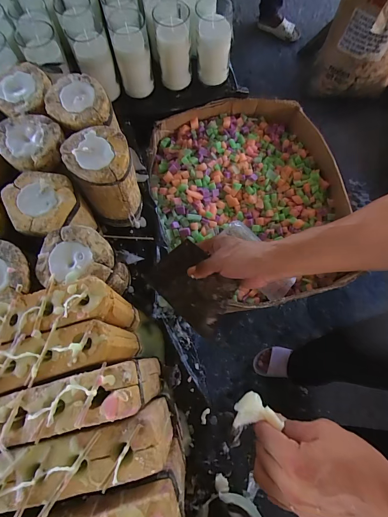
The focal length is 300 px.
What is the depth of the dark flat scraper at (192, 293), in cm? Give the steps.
Opposite edges: (161, 259), (221, 314)
Physical span ≈ 12.6 cm
Span in the image = sqrt((221 - 161)^2 + (314 - 259)^2) = 81 px
Depth = focal length * physical span / span in the image = 300 * 12.6 / 81 = 46.7 cm
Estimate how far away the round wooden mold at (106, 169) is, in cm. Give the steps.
Opposite edges: (88, 127), (114, 225)
Physical span ≈ 16.4 cm
Span in the image = sqrt((114 - 88)^2 + (225 - 127)^2) = 101 px
Depth = focal length * physical span / span in the image = 300 * 16.4 / 101 = 48.7 cm
